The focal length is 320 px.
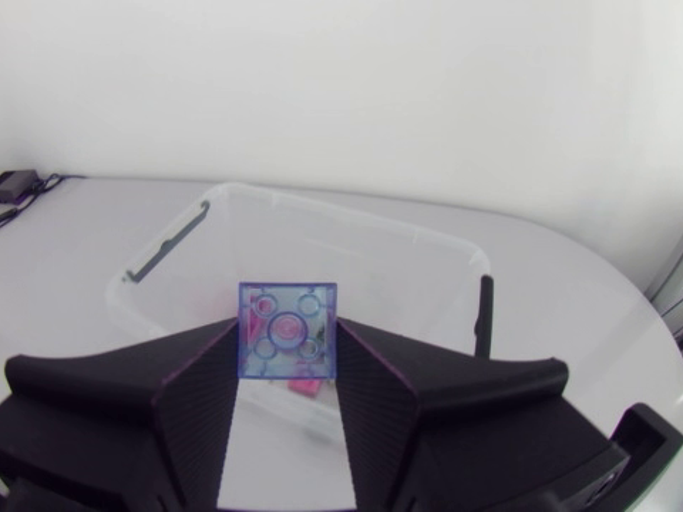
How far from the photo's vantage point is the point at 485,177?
59.0 cm

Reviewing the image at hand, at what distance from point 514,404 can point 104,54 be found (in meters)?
0.781

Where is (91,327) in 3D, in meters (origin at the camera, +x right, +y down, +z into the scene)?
(-0.356, 0.112, 0.359)

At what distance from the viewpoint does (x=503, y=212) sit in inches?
25.18

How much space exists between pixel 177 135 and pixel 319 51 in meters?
0.346

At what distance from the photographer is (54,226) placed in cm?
50.8

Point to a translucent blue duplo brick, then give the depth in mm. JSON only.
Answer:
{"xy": [286, 330], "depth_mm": 101}

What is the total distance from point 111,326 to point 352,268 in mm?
348

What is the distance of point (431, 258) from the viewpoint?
29.2cm

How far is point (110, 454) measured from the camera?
0.028 m

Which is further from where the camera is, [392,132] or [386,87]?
[392,132]

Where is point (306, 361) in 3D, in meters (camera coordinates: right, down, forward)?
(-0.011, 0.034, 0.100)

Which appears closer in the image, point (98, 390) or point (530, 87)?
point (98, 390)

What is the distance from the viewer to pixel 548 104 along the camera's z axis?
0.464 meters

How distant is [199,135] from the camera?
0.579m

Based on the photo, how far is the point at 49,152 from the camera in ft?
1.993

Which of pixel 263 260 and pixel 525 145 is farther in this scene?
pixel 525 145

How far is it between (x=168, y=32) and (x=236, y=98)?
195 millimetres
